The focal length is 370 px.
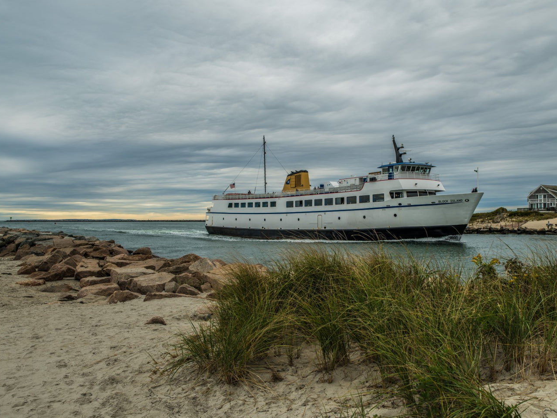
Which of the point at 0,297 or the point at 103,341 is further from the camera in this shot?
the point at 0,297

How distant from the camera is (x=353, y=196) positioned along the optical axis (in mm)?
31897

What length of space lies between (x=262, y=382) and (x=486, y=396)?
1.70 m

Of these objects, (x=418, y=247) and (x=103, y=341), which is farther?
(x=418, y=247)

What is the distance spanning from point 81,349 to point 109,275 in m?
6.34

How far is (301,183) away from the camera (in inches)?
1575

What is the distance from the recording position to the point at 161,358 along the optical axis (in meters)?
3.79

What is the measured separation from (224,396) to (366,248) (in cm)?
339

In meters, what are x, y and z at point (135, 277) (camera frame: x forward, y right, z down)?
(8.49, -3.32, 1.59)

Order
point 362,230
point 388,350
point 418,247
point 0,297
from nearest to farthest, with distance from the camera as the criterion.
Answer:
point 388,350, point 0,297, point 418,247, point 362,230

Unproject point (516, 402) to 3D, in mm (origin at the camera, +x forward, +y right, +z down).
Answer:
(2348, 1499, 1220)

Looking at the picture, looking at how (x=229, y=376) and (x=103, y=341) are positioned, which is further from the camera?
(x=103, y=341)

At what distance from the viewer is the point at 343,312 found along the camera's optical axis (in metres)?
3.36

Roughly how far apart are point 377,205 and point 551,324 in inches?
1097

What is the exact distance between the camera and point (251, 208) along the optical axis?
4021cm

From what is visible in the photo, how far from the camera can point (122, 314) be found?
5943 millimetres

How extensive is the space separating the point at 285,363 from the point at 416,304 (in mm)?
1331

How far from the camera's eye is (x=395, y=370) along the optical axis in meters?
2.76

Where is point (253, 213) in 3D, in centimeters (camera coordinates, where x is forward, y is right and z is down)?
(3999, -277, 49)

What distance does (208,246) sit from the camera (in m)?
26.9

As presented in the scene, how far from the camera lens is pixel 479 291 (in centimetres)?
374

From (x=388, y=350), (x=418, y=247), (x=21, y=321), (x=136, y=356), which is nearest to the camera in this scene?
(x=388, y=350)

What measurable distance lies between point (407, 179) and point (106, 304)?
27.0 m
